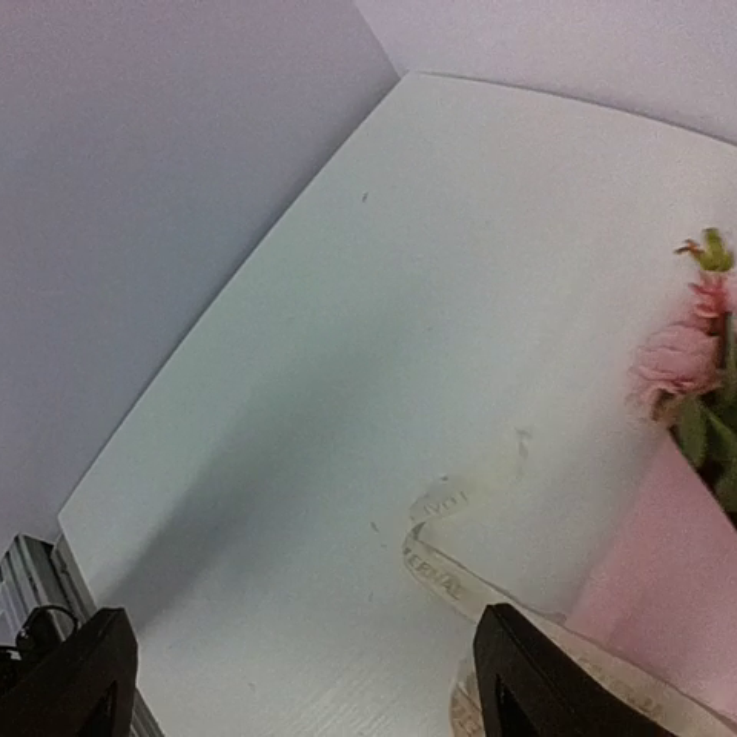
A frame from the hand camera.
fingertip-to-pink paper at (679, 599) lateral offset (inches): 8.6 right
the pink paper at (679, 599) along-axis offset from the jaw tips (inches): 3.5
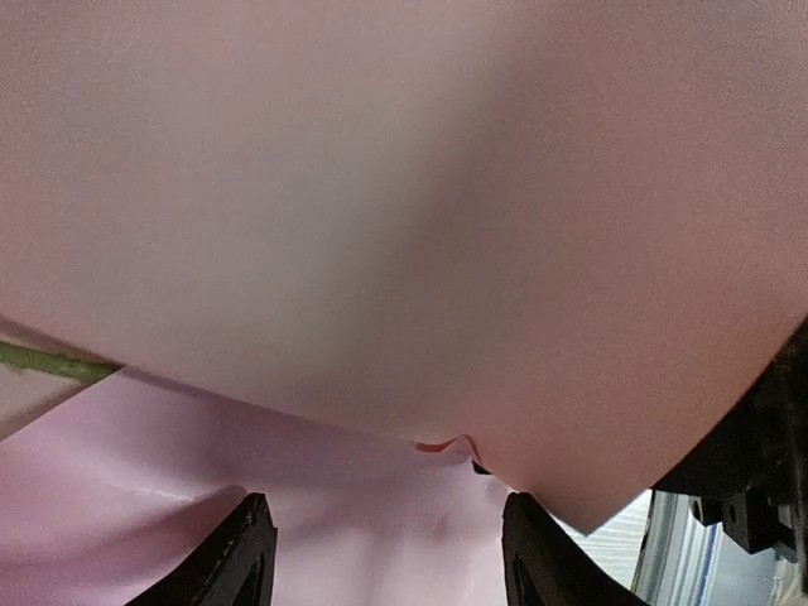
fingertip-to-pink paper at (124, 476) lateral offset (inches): 2.5 left
